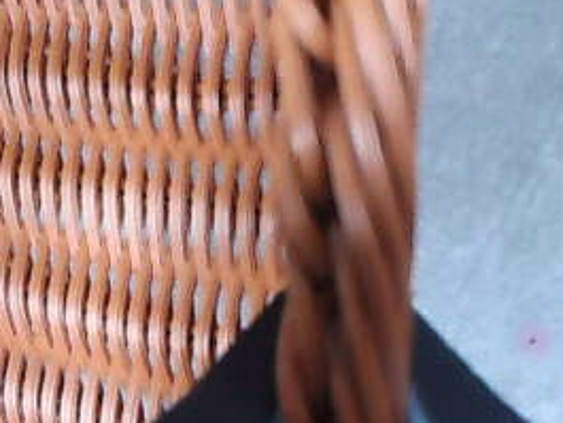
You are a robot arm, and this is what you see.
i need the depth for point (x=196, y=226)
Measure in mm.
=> about 181 millimetres
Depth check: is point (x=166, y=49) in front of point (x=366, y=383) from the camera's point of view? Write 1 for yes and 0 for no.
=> 0
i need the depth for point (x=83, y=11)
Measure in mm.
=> about 190 millimetres
